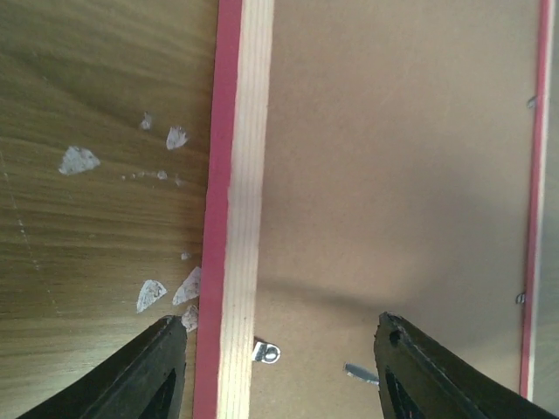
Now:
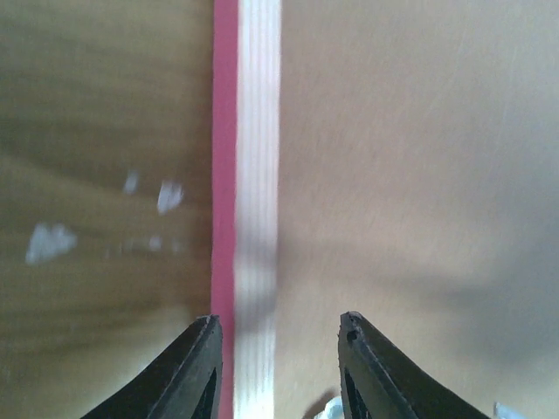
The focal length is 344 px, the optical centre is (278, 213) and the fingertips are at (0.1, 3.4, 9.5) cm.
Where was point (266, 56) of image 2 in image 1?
[262, 33]
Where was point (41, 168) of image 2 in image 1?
[77, 98]
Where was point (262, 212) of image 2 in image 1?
[252, 157]
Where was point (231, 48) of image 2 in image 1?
[234, 25]
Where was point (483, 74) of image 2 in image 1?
[428, 77]
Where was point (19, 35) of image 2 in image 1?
out of view
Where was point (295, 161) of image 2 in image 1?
[279, 122]
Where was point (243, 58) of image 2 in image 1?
[244, 33]
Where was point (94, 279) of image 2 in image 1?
[111, 198]
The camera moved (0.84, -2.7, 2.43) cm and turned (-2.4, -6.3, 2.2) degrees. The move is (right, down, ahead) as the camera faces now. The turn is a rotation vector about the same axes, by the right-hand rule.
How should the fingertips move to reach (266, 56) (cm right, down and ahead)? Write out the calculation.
Same point in image 1: (262, 33)
Lens distortion: small
Without the rotation = (262, 33) rotated by (2.4, 6.3, -2.2) degrees = (293, 14)
Disparity in y = 14 - 56 = -42 px
Pixels from centre = 14 - 213 = -199 px
Depth = (focal length · move down - pixels from centre · move ahead) / disparity = (344 · (-2.7) - (-199) · 2.43) / (-42) = (-928.8 - (-483.57)) / (-42) = -445.23 / (-42) = 10.6 cm
Right of the camera = (x - centre x) · depth / focal length = (266 - 278) · 10.6 / 344 = -0.4 cm
Down from the camera = (y - centre y) · depth / focal length = (56 - 213) · 10.6 / 344 = -4.8 cm
From the fingertips = (right, down, depth) - fingertips = (-0.4, -4.8, 10.6) - (0.1, 3.4, 9.5) = (-0.5, -8.2, 1.1) cm
Between the fingers? no
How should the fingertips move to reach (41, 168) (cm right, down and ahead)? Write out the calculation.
Same point in image 1: (77, 98)
Lens distortion: small
Without the rotation = (77, 98) rotated by (2.4, 6.3, -2.2) degrees = (118, 96)
Disparity in x = 118 - 41 = 77 px
Pixels from centre = 118 - 278 = -160 px
Depth = (focal length · move right - pixels from centre · move ahead) / disparity = (344 · 0.84 - (-160) · 2.43) / 77 = (288.96 - (-388.8)) / 77 = 677.76 / 77 = 8.8 cm
Right of the camera = (x - centre x) · depth / focal length = (41 - 278) · 8.8 / 344 = -6.1 cm
Down from the camera = (y - centre y) · depth / focal length = (168 - 213) · 8.8 / 344 = -1.2 cm
From the fingertips = (right, down, depth) - fingertips = (-6.1, -1.2, 8.8) - (0.1, 3.4, 9.5) = (-6.2, -4.6, -0.7) cm
Between the fingers? no
